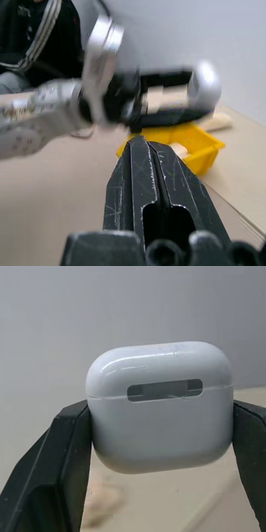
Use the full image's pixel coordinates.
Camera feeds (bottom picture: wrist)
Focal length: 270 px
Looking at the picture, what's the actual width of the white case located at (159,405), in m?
0.047 meters
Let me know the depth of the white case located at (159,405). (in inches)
3.4 inches
